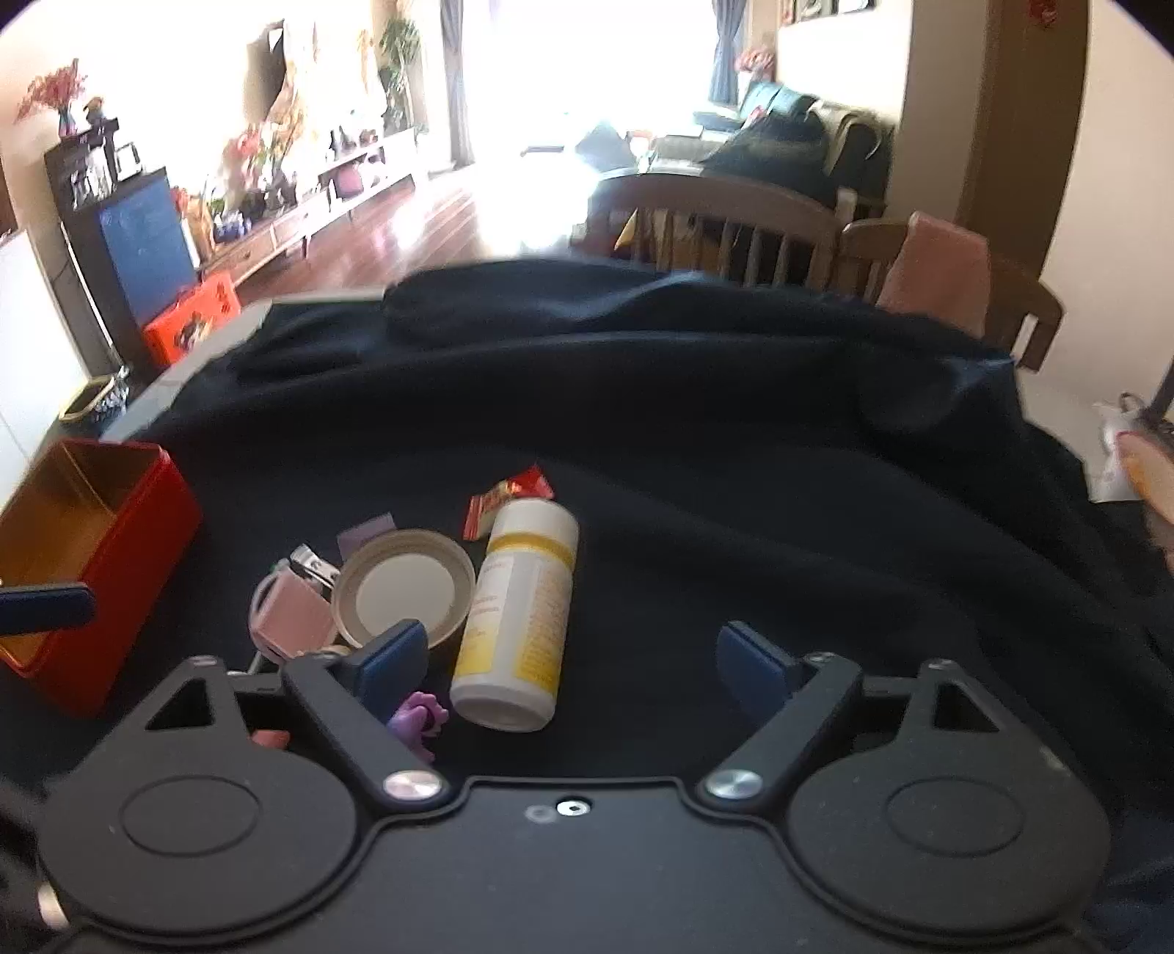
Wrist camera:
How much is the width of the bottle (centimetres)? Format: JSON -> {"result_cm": 4.3}
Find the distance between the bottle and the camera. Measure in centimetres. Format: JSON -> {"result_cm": 22.1}
